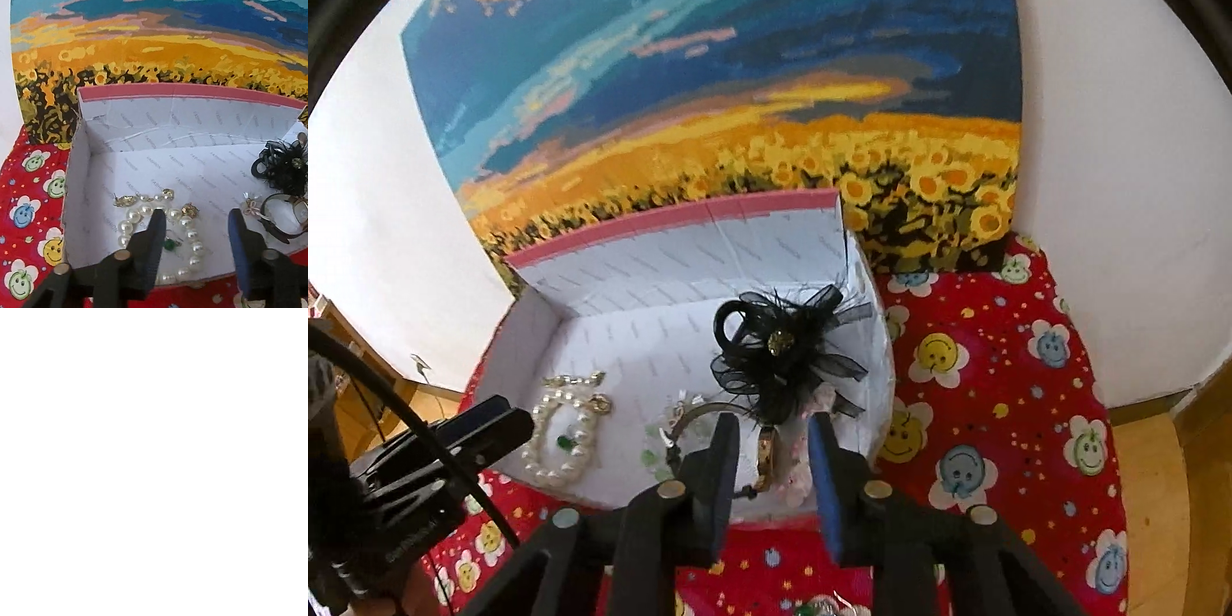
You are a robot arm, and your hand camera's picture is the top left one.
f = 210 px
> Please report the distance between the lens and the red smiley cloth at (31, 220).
Roughly 178 millimetres.
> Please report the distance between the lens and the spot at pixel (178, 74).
Roughly 222 millimetres.
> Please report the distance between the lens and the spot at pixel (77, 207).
Roughly 169 millimetres.
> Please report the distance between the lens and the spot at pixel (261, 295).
Roughly 56 millimetres.
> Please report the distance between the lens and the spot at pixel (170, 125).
Roughly 234 millimetres.
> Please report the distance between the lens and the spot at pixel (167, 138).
Roughly 248 millimetres.
